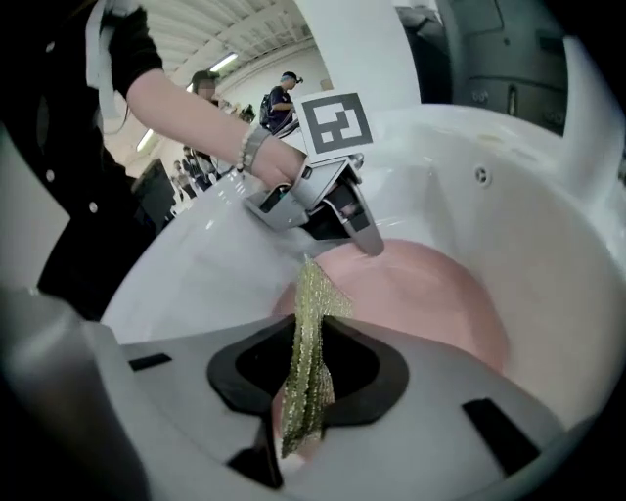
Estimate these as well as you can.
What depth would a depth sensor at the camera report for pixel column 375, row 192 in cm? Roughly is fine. 24
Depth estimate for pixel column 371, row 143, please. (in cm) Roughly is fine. 11
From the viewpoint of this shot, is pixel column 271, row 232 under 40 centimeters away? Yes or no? Yes.
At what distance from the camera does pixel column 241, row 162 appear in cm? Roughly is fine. 16
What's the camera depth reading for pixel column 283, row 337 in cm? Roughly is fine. 8
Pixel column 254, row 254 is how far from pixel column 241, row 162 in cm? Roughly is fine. 12
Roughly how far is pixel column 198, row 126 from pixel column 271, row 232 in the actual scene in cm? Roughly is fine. 18
